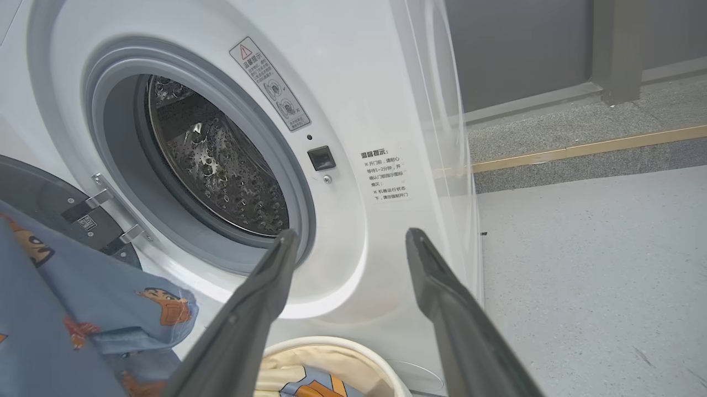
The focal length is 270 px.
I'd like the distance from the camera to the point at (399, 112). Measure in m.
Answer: About 0.193 m
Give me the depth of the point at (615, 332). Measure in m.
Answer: About 0.456 m
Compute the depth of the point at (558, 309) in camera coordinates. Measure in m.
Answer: About 0.527 m
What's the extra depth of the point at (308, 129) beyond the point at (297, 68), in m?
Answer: About 0.048 m
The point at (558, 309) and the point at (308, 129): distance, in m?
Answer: About 0.607 m
